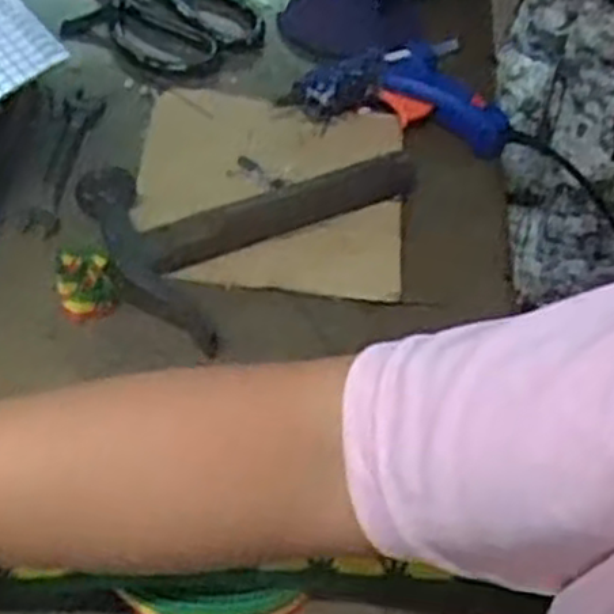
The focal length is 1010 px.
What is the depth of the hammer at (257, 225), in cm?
54.6
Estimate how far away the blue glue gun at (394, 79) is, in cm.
63.4
